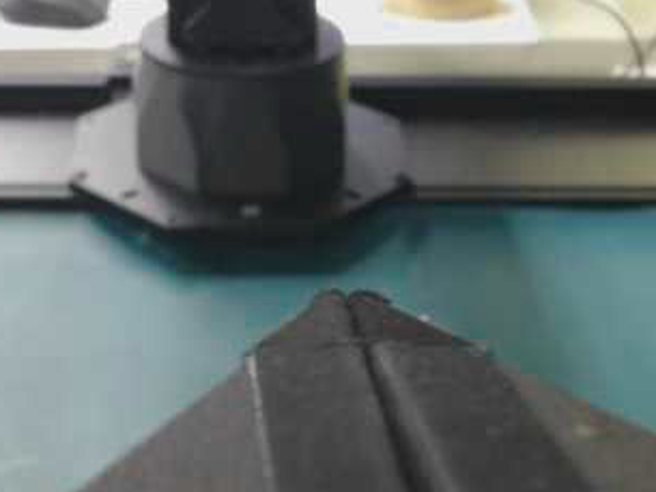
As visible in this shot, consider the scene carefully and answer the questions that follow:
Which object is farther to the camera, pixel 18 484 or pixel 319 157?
pixel 319 157

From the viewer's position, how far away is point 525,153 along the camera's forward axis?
0.84 meters

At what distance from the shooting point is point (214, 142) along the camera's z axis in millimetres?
689

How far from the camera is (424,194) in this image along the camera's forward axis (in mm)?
781

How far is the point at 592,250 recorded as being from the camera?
739mm

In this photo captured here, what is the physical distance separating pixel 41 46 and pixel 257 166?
1.179ft

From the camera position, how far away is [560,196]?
783mm

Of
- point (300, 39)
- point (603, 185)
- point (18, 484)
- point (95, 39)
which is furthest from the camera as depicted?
point (95, 39)

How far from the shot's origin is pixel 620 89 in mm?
894

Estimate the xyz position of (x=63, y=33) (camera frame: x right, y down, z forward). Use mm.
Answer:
(-193, -155, 1015)

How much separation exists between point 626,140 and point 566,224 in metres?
0.12

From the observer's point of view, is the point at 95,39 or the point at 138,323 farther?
the point at 95,39

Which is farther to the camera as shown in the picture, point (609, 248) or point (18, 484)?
point (609, 248)

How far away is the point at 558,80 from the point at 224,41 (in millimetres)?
314

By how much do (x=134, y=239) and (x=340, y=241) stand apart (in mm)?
109

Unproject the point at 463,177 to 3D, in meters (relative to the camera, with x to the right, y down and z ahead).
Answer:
(0.077, -0.039, 0.810)

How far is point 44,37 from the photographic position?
3.304 ft

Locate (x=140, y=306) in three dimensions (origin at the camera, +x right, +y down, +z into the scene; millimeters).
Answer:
(-91, 29, 679)

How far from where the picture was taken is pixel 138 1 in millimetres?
1076

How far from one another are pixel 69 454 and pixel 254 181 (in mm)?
185

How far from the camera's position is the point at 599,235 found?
2.468 ft

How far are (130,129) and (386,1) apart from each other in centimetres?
35.2

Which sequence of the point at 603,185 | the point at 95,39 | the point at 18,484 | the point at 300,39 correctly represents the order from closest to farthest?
the point at 18,484, the point at 300,39, the point at 603,185, the point at 95,39
